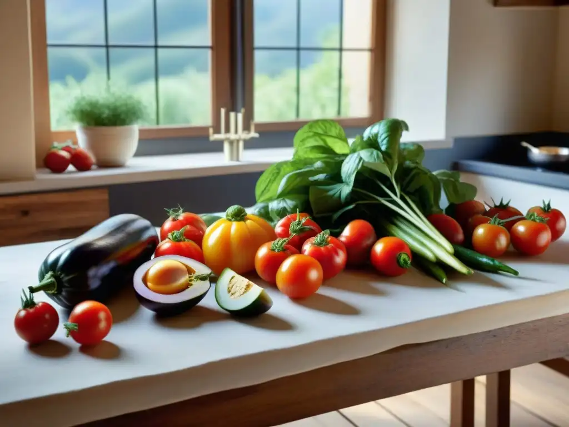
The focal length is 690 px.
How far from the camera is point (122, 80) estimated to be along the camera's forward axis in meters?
2.89

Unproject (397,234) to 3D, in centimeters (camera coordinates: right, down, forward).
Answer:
(23, 4, 138)

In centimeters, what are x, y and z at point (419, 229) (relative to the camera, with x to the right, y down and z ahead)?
(27, 3, 138)

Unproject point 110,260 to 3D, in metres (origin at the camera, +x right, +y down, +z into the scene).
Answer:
(-0.30, 0.08, 1.17)

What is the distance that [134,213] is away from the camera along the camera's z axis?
247 centimetres

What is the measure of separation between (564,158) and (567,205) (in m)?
0.29

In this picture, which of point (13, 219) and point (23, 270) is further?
point (13, 219)

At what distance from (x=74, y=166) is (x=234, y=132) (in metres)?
0.67

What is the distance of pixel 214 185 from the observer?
267 cm

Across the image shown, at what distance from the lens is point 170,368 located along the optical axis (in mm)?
909

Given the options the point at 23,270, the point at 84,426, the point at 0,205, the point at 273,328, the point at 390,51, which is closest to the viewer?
the point at 84,426

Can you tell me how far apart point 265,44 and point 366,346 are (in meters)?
2.35

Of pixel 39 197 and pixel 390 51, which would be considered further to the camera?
pixel 390 51

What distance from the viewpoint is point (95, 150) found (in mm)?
2572

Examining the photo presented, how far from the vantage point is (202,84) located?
3066 millimetres

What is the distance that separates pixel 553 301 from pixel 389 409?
4.56 feet

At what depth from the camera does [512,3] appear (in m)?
3.20

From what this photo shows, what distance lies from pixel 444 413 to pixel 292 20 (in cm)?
187

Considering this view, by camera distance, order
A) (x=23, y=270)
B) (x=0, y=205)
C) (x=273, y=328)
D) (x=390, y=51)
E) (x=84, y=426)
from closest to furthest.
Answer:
(x=84, y=426) < (x=273, y=328) < (x=23, y=270) < (x=0, y=205) < (x=390, y=51)

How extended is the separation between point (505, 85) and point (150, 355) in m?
2.86

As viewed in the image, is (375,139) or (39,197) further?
(39,197)

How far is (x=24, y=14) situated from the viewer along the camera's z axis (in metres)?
2.31

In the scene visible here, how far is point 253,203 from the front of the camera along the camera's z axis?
9.12ft
